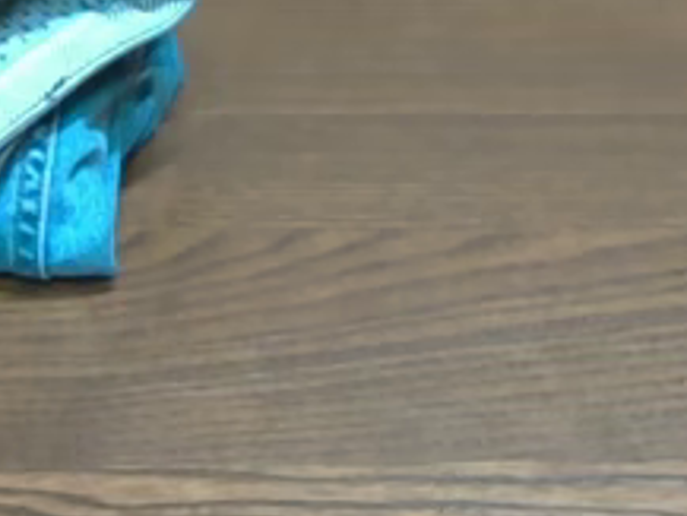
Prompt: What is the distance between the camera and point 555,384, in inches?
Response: Roughly 13.8 in.

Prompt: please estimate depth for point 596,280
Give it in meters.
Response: Roughly 0.395 m.

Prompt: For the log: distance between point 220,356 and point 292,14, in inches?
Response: Roughly 10.8 in.

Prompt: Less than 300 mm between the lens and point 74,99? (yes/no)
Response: No.

